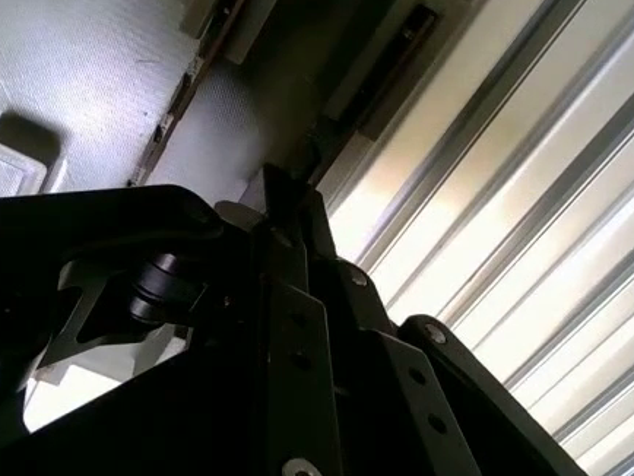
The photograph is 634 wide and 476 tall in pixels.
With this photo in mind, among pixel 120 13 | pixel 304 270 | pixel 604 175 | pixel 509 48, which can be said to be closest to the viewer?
pixel 304 270

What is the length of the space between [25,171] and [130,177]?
2.7cm

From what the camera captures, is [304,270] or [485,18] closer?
[304,270]

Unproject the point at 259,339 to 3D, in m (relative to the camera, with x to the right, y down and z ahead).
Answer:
(-0.008, 0.015, 0.083)

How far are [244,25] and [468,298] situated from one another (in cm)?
12.2

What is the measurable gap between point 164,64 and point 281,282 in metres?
0.07

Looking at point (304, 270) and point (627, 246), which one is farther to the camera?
point (627, 246)

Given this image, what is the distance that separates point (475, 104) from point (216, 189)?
0.248 feet

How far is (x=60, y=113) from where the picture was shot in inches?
5.65

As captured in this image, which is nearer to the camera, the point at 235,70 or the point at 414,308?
the point at 235,70

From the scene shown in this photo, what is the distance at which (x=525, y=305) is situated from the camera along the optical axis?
0.21 m

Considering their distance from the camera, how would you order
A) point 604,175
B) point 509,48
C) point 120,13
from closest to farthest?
point 120,13
point 509,48
point 604,175

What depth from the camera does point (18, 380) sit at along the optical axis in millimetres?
68

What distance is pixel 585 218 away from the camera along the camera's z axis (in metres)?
0.19

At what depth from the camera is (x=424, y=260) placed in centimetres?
19.0

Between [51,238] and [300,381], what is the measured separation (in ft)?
0.14

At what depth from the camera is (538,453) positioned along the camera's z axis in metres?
0.09

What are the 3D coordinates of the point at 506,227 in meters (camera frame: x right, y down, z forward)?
(0.059, -0.004, 0.187)

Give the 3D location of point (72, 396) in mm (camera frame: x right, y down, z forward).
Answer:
(-88, 57, 202)

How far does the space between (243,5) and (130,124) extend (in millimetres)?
48

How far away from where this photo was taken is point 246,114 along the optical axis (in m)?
0.15

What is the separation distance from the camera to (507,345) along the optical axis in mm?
214

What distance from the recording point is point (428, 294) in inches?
7.78
